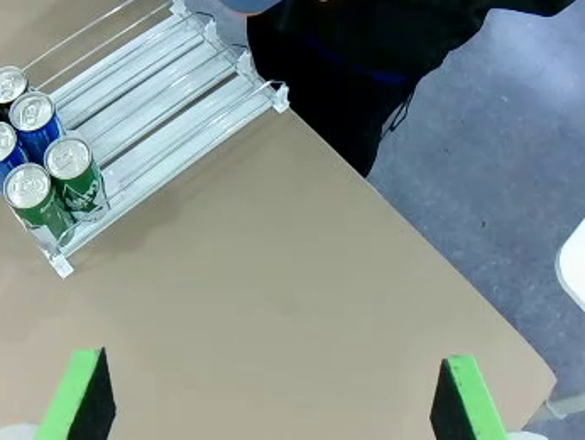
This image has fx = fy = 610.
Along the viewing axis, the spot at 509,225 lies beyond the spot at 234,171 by 104 centimeters.
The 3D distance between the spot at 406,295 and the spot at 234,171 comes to 27 centimeters.
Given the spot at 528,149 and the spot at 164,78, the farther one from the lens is the spot at 528,149.
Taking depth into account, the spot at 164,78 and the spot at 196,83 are 5 centimeters apart.
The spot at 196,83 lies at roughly 82 centimeters from the camera.
